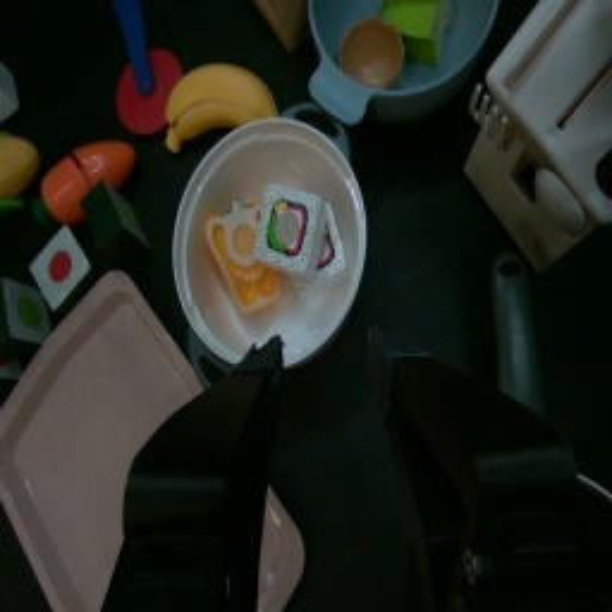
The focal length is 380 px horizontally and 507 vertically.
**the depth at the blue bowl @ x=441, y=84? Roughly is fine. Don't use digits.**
Twenty-three centimetres.

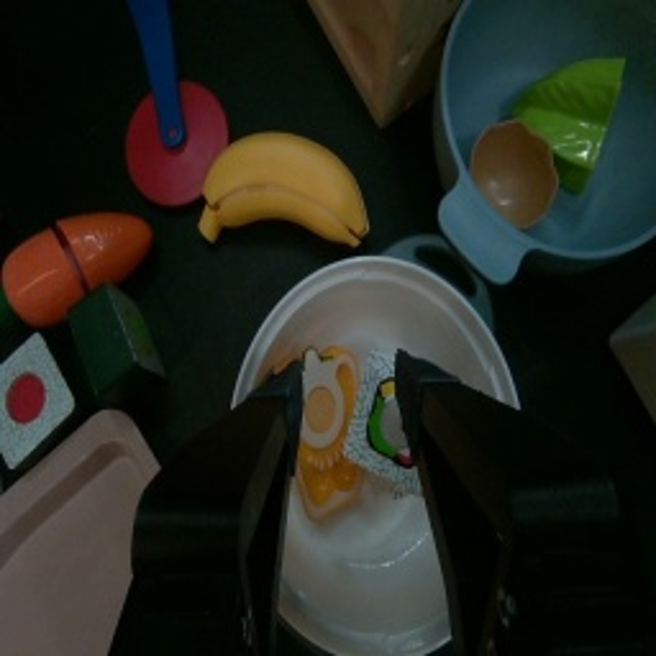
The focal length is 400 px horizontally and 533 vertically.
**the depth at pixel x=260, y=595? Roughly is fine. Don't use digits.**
Ten centimetres.

